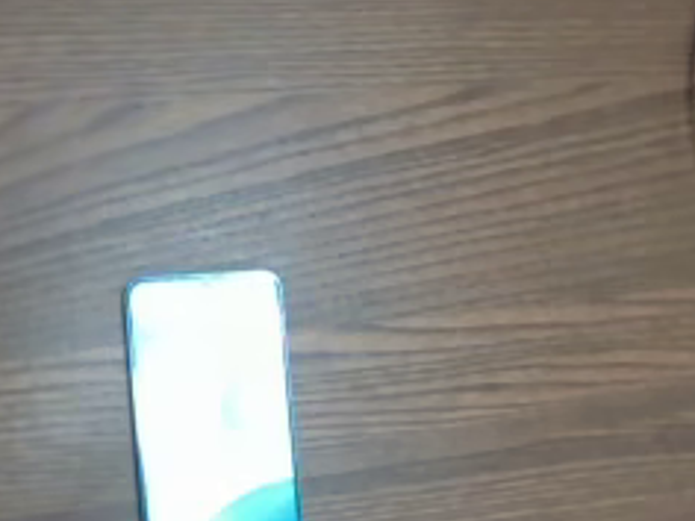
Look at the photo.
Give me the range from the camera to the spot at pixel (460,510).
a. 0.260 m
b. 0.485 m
b.
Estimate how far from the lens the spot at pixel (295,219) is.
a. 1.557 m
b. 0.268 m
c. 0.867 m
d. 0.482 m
d.
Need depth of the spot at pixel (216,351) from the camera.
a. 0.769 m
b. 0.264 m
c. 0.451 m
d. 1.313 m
c.
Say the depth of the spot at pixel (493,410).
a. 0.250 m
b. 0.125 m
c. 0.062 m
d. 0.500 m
d.
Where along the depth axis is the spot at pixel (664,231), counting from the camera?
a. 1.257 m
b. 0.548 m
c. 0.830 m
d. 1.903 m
b.
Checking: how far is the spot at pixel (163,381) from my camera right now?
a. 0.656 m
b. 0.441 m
b.
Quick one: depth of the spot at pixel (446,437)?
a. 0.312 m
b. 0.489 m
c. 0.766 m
b.
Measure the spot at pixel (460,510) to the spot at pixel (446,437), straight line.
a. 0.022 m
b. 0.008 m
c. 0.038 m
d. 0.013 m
c.
